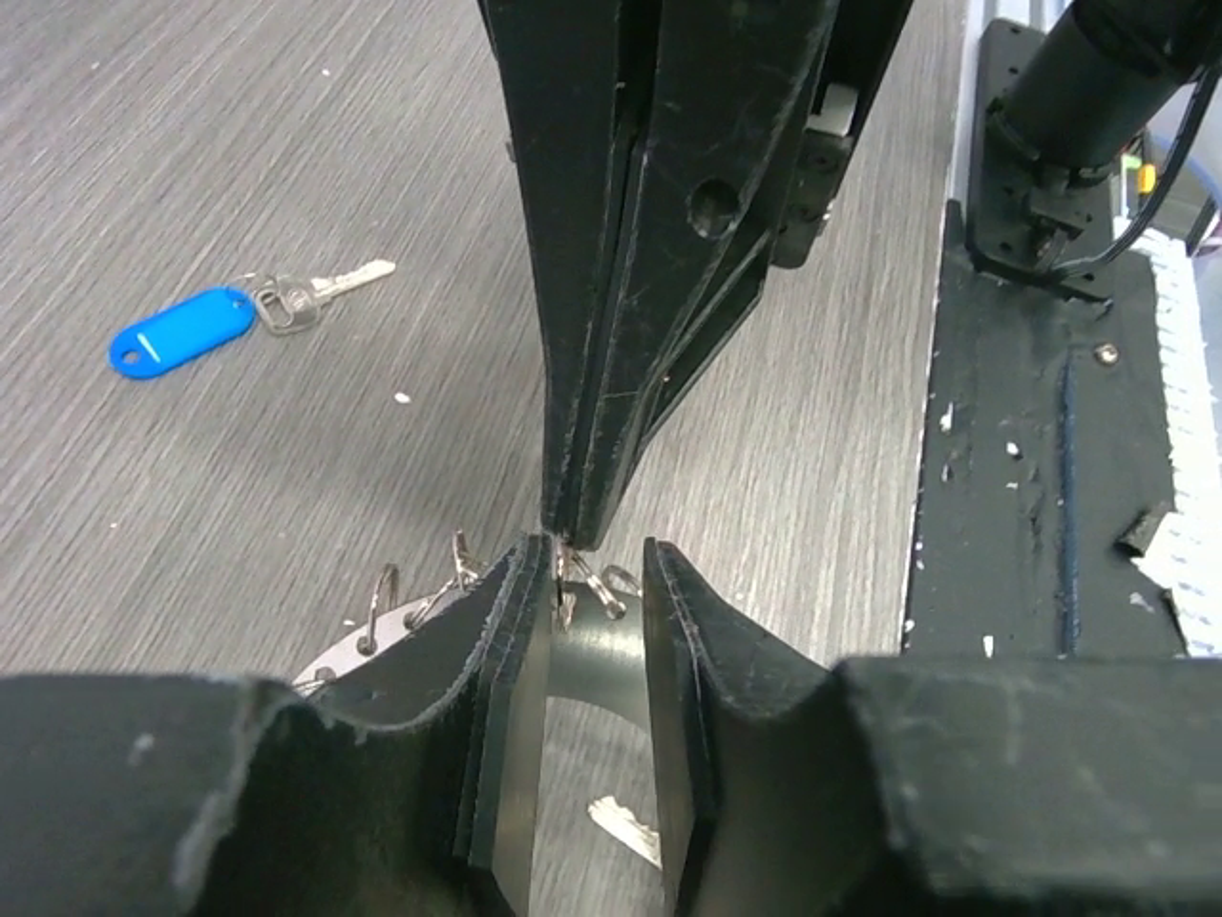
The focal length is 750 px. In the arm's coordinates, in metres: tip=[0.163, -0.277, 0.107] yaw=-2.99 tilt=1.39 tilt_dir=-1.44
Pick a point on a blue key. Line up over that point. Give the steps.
Blue key: at (201, 323)
Where the gripper would land: (557, 669)
Error right in the picture ≈ -0.129 m
Error up in the picture ≈ 0.112 m
Picture right, in the arm's axes = (cos(yaw), sin(yaw)) = (cos(-2.99), sin(-2.99)) = (-0.989, -0.151)
Picture up, in the arm's axes = (-sin(yaw), cos(yaw)) = (0.151, -0.989)
Move = error right * picture right + error up * picture up = -0.129 * (-0.989, -0.151) + 0.112 * (0.151, -0.989) = (0.144, -0.091) m
Target = tip + move = (0.163, -0.277) + (0.144, -0.091) = (0.307, -0.368) m
Distance to move = sqrt(0.144^2 + (-0.091)^2) = 0.170 m
Lined up before the move (within 0.02 m)? 0.170 >= 0.02, so no
